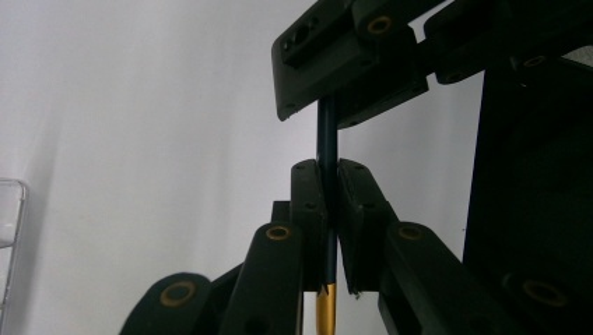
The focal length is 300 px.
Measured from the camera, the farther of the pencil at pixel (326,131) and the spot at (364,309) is the spot at (364,309).
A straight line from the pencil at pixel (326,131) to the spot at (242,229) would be one hundred thirty-nine millimetres long.
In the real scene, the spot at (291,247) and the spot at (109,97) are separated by two hundred seven millimetres, point to point.
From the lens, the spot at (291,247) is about sixty-six millimetres away.
